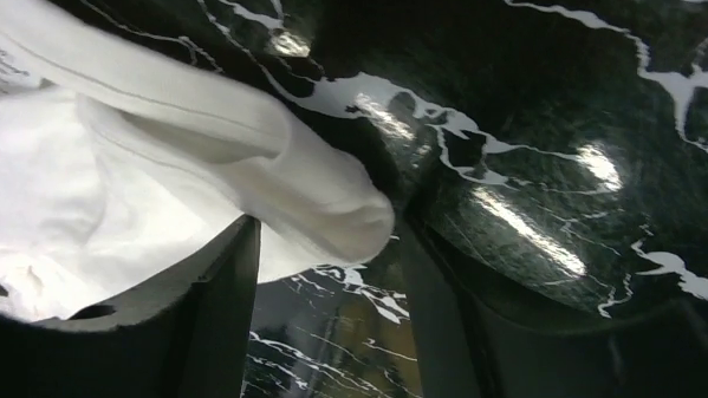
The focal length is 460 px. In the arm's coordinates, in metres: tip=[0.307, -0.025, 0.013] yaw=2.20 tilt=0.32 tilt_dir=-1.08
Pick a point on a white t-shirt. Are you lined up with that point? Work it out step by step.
White t-shirt: pixel (105, 156)
Spot straight below the gripper: (329, 224)
Error right in the image ~ -0.077 m
Error up in the image ~ 0.013 m
Image right, in the arm's axes = (cos(yaw), sin(yaw)) = (cos(2.20), sin(2.20)) = (-0.589, 0.808)
Image up, in the arm's axes = (-sin(yaw), cos(yaw)) = (-0.808, -0.589)
Move = error right * image right + error up * image up = -0.077 * (-0.589, 0.808) + 0.013 * (-0.808, -0.589) = (0.035, -0.070) m
Target = tip + move = (0.307, -0.025) + (0.035, -0.070) = (0.342, -0.095) m
Distance to move = sqrt(0.035**2 + (-0.070)**2) = 0.078 m
Lined up (within 0.02 m)? 0.078 >= 0.02, so no
